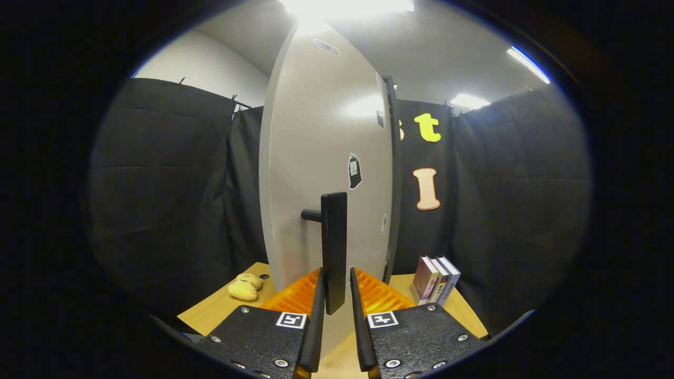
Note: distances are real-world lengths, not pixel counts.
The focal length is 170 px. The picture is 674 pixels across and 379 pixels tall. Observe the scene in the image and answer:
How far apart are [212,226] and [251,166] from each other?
566 millimetres

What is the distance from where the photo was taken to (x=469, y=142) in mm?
897

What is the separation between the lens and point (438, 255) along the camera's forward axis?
1.017 m

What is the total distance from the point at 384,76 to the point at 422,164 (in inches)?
32.00

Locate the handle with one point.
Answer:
(334, 247)

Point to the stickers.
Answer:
[355,171]

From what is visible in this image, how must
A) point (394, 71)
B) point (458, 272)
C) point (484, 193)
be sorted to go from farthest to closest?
point (394, 71)
point (484, 193)
point (458, 272)

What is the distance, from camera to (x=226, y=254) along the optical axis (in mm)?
965

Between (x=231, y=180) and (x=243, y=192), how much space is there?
15.4 centimetres

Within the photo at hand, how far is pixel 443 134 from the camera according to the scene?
1.013 meters

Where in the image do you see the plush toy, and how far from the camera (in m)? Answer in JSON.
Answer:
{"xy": [245, 287], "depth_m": 0.559}

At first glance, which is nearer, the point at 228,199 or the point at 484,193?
the point at 484,193

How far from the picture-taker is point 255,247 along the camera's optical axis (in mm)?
1061

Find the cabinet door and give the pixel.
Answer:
[326,158]

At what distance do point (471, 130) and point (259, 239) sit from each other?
1.726 m

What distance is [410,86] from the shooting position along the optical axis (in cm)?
182.4

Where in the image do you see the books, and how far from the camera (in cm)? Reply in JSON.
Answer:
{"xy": [431, 279], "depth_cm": 50.5}

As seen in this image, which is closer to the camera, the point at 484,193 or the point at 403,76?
the point at 484,193

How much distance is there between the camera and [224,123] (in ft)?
3.464

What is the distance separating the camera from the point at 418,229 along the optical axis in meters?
1.042

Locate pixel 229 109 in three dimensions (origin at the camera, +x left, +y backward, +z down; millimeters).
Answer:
(973, -1068, -858)

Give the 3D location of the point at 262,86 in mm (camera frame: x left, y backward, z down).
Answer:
(1072, -1676, -1708)
